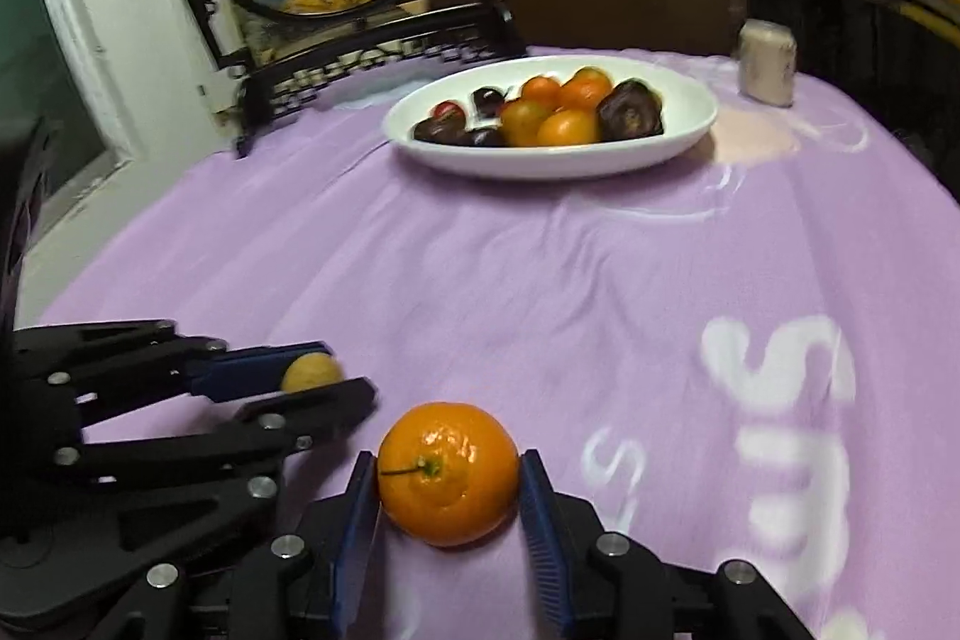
Find the dark brown fruit at [629, 111] in the image. Is the orange at [448, 460] to the right or left of it?
Answer:
left
i need to know: does the orange at [448, 460] go farther from the camera or closer to the camera when it's moved to the plate at [688, 102]?
Answer:
farther
To bring the orange at [448, 460] to the plate at [688, 102], should the robot move it toward the left or the right side of the image?
Answer:
right
From this view, does the orange at [448, 460] appear narrower than 20 mm?
Answer:
No.
Which direction on screen, down or up, brings the orange at [448, 460] to the dark brown fruit at [629, 111]?
Answer:
up
For the orange at [448, 460] to reach the dark brown fruit at [629, 111], which depth direction relative to the camera is needed: farther or closer?
Answer:
farther
